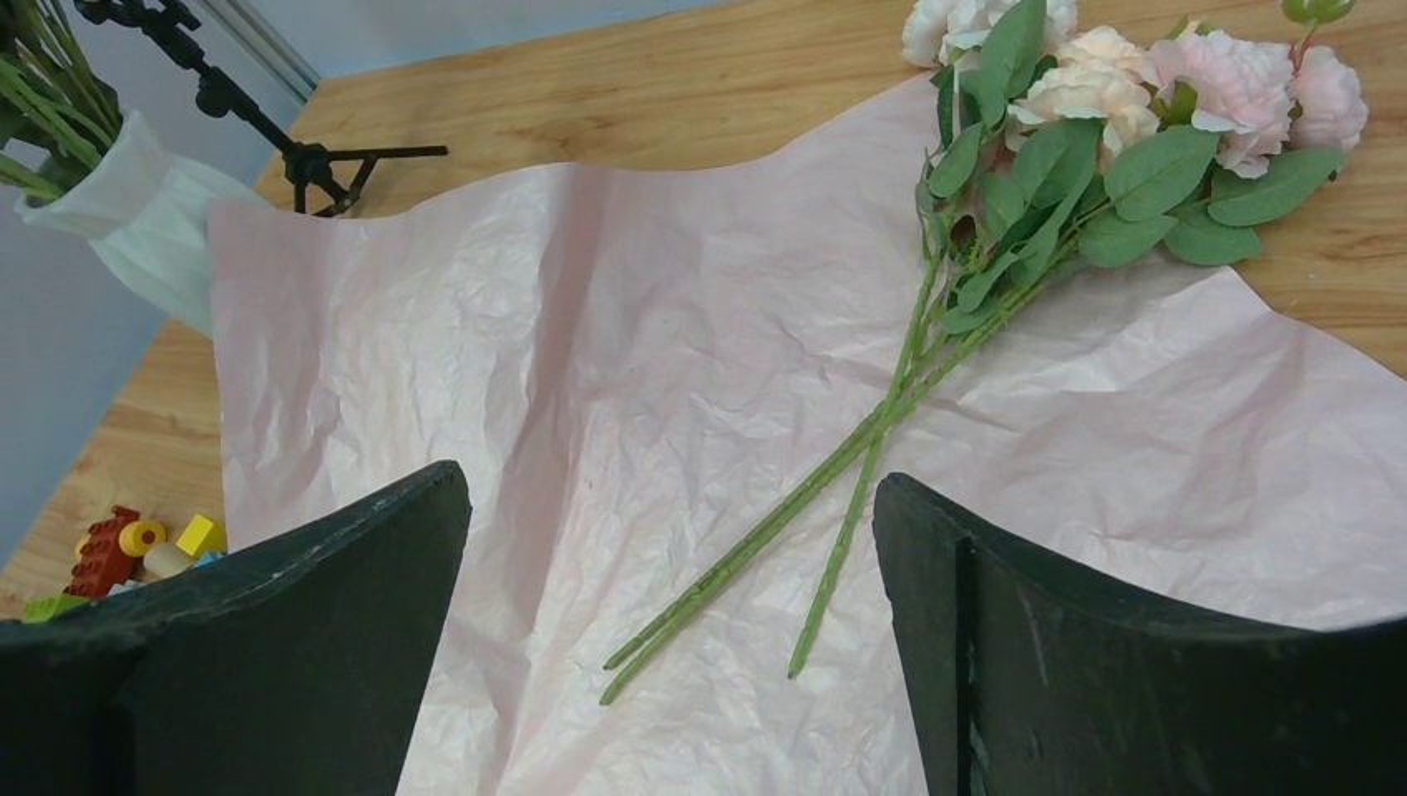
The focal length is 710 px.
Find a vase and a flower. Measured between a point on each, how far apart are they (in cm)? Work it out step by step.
Vase: at (133, 208), depth ~ 32.8 cm
Flower: at (1326, 90), depth ~ 32.5 cm
Gap in the image plane ~ 55.5 cm
Depth gap = 32.8 - 32.5 = 0.3 cm
Straight-line distance = sqrt(gap in the image plane**2 + depth gap**2) = sqrt(55.5**2 + 0.3**2) = 55.5 cm
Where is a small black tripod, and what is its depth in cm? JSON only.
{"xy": [221, 100], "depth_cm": 55.3}
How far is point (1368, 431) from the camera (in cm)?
26.6
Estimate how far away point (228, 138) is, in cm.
79.9
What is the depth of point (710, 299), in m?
0.45
